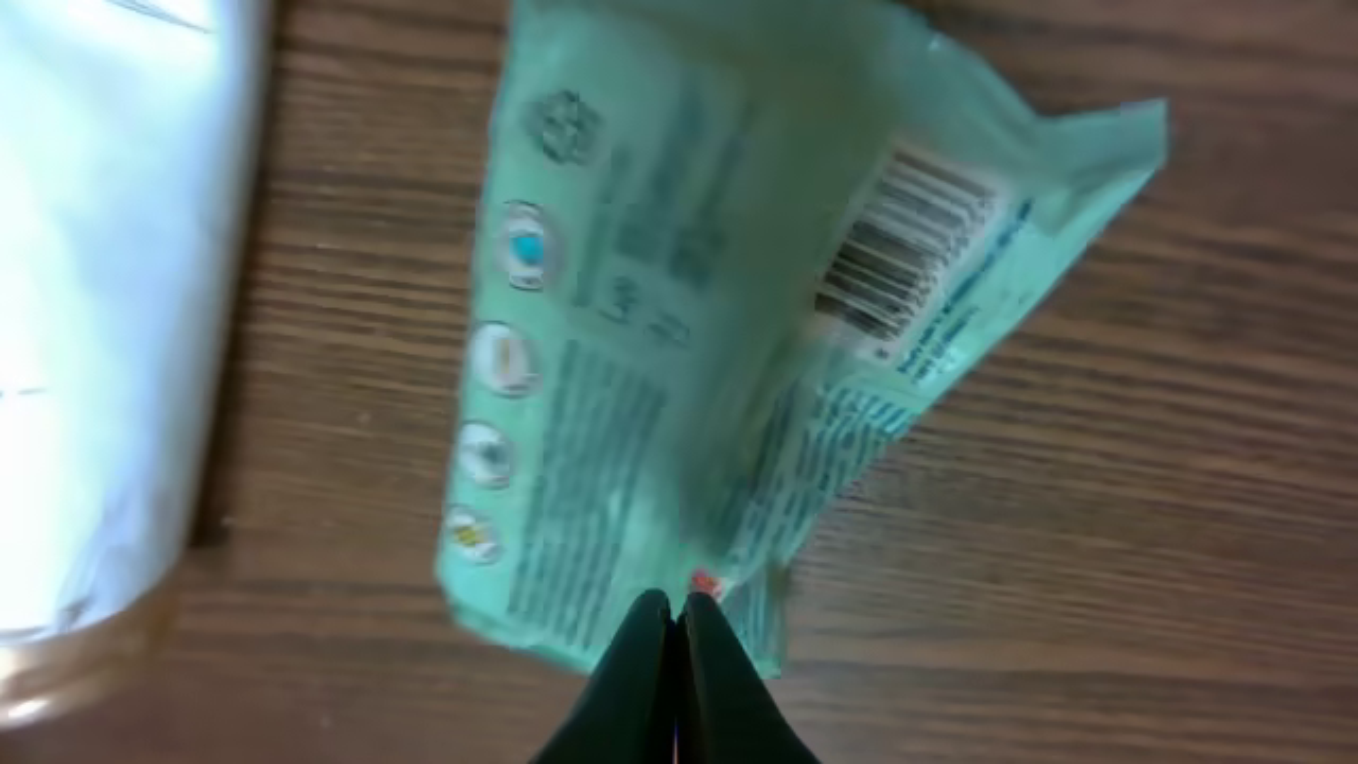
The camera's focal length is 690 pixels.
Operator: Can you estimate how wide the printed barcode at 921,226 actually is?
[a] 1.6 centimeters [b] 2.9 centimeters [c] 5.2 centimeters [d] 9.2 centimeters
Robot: [a]
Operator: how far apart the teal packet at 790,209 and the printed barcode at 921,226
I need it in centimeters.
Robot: 1.9 centimeters
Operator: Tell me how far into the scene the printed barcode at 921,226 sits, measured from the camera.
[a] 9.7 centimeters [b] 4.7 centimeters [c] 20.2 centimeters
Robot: [a]
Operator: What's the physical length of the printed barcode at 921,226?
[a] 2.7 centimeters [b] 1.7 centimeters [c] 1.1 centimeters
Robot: [a]
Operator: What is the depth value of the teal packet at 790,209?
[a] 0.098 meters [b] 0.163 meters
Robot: [a]
